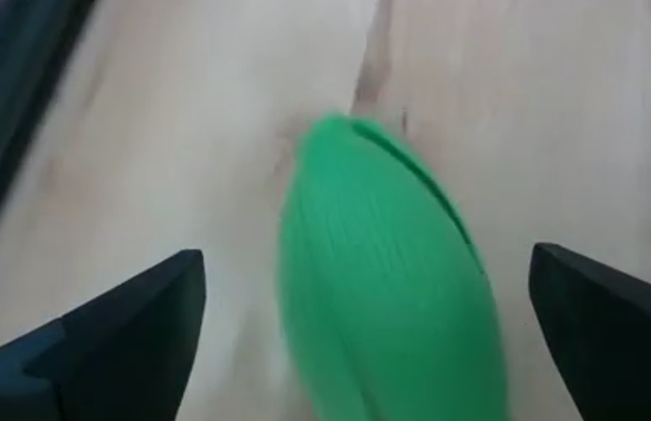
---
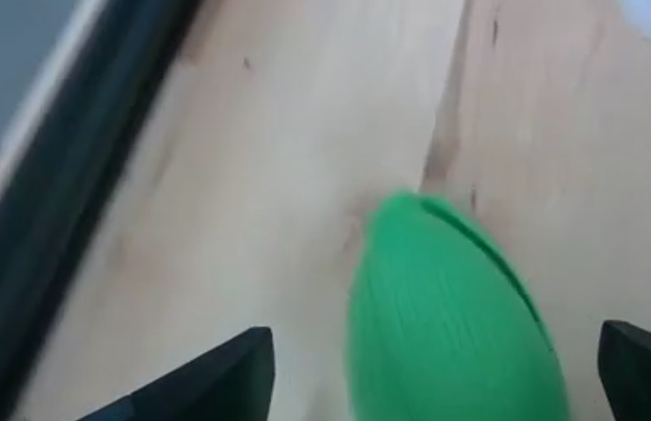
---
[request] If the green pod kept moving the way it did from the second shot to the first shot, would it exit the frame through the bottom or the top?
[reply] the top
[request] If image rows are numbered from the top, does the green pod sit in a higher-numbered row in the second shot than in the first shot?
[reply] yes
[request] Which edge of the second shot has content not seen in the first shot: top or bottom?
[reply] top
